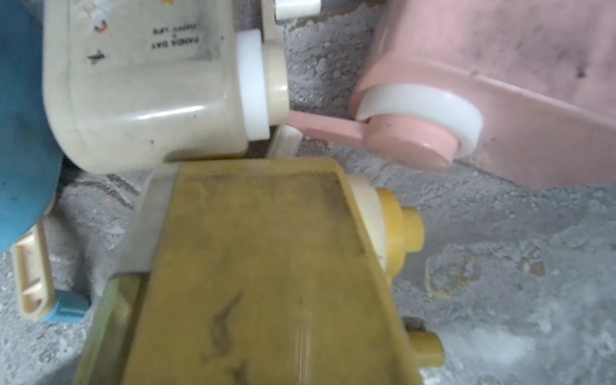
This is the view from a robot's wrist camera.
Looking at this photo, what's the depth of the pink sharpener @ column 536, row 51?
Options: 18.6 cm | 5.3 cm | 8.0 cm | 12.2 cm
8.0 cm
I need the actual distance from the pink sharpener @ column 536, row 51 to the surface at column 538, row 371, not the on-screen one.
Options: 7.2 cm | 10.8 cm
10.8 cm
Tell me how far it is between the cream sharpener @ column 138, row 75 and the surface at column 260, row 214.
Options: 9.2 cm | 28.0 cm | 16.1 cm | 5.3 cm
5.3 cm
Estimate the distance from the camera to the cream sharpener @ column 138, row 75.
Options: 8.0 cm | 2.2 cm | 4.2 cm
8.0 cm
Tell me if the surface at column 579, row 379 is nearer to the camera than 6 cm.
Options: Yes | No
No
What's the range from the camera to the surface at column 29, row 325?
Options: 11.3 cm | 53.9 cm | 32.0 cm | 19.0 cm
11.3 cm
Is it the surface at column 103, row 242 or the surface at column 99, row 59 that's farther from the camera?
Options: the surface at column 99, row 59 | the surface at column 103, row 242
the surface at column 103, row 242
